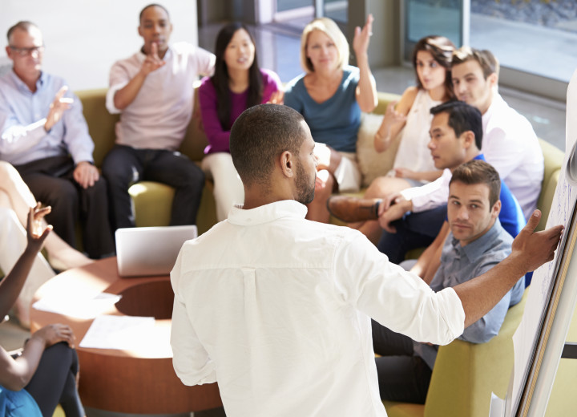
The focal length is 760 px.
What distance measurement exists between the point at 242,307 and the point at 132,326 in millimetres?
1456

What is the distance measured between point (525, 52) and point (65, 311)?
6.02 m

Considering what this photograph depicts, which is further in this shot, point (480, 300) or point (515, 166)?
point (515, 166)

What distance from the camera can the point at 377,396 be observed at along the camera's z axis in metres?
1.73

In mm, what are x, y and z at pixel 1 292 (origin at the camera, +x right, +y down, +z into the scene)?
(-984, 287, 2617)

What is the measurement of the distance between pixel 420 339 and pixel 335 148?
289 cm

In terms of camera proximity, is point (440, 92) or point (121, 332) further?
point (440, 92)

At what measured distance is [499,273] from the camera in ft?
5.32

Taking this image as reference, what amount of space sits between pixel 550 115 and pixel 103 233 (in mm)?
4138

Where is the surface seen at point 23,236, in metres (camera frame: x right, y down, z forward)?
(-1.36, 0.14, 3.92)

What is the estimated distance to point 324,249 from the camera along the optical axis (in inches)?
61.7

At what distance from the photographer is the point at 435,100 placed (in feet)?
13.2

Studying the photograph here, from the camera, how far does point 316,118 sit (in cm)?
441

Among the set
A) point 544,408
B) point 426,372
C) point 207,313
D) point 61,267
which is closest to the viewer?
point 544,408

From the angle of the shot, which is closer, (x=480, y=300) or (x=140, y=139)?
(x=480, y=300)

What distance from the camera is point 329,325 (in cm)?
161

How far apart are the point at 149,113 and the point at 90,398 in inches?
86.2

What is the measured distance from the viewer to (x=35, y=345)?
257cm

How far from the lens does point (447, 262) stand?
2764mm

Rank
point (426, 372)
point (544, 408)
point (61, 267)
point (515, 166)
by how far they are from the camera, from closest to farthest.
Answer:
point (544, 408), point (426, 372), point (515, 166), point (61, 267)

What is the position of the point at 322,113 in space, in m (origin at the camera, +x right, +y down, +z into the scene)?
(0.20, -0.54, 4.38)

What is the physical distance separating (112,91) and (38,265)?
1.21 meters

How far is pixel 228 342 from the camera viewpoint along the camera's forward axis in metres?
1.70
